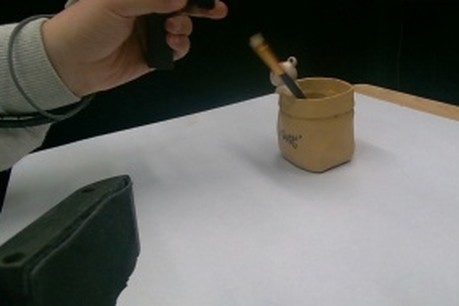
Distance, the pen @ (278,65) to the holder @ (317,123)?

Looks like 7.0 cm.

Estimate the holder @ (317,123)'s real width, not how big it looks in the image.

Around 7.5 cm across.

